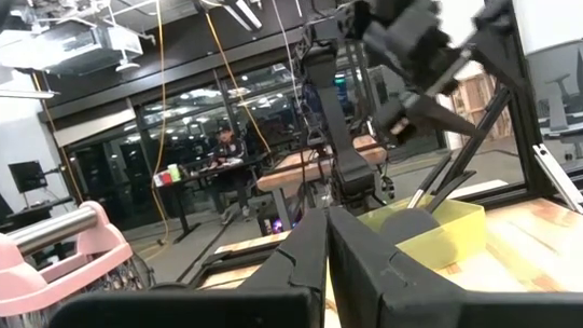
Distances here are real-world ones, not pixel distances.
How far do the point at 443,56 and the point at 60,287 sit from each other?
518mm

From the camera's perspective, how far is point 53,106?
4746 mm

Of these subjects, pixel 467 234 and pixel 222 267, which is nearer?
pixel 467 234

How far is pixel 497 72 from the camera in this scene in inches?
14.63

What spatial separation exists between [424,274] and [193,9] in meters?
4.885

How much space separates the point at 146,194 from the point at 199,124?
123.1 centimetres

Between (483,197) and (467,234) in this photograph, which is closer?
(467,234)

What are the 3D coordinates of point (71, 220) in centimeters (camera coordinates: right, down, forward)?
(-31.2, 8.0, 49.6)

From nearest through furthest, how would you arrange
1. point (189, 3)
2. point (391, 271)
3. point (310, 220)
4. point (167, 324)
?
point (167, 324) → point (391, 271) → point (310, 220) → point (189, 3)

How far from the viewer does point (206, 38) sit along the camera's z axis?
14.745 ft

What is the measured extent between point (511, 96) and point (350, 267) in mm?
746

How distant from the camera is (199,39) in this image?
4509 mm

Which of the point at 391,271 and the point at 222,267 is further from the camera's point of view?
the point at 222,267

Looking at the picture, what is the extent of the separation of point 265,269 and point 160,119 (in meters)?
4.993

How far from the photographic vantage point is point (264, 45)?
447.0 centimetres

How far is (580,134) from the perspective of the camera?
268.5 centimetres

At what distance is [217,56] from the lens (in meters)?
4.499

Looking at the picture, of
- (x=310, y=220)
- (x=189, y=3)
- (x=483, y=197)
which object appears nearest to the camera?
(x=310, y=220)

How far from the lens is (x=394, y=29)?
1.220 ft

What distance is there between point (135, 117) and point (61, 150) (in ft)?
3.704

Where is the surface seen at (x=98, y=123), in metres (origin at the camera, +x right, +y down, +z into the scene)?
(-2.610, -0.547, 4.733)

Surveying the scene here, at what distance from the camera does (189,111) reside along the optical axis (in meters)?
4.644

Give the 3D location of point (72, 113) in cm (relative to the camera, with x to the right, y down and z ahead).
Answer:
(-297.3, -68.1, 474.8)
